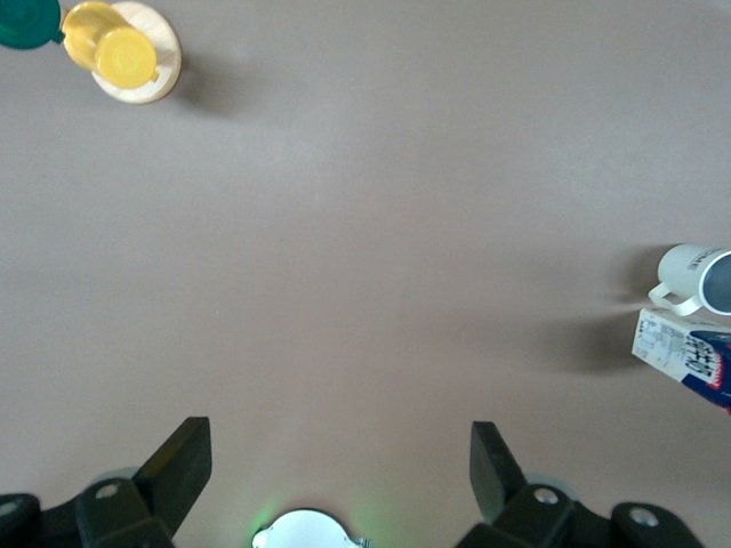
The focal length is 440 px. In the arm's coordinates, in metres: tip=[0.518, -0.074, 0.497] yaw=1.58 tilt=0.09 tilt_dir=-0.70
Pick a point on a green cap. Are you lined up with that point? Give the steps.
Green cap: at (29, 22)
Where the gripper would land: (382, 267)
Offset right in the picture ≈ -0.288 m
Offset up in the picture ≈ 0.251 m
Picture right, in the arm's axes = (cos(yaw), sin(yaw)) = (cos(1.58), sin(1.58)) = (-0.009, 1.000)
Picture up, in the arm's axes = (-sin(yaw), cos(yaw)) = (-1.000, -0.009)
Move = offset right × picture right + offset up × picture up = -0.288 × (-0.009, 1.000) + 0.251 × (-1.000, -0.009) = (-0.248, -0.290) m
Goal = tip + move = (0.518, -0.074) + (-0.248, -0.290) = (0.270, -0.364) m
Length of the move = √((-0.248)² + (-0.290)²) = 0.382 m
Lined up (within 0.02 m)? 0.382 ≥ 0.02, so no
